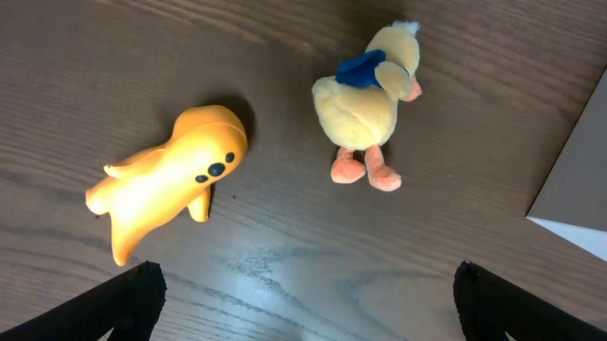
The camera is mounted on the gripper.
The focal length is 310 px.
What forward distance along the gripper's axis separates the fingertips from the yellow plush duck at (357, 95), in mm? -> 175 mm in the pointing direction.
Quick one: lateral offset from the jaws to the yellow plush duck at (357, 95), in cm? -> That's 4 cm to the right.
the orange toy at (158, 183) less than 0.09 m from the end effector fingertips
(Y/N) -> N.
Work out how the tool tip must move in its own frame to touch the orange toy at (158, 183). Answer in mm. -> The gripper should go 114 mm to the left, 42 mm down and 140 mm forward.
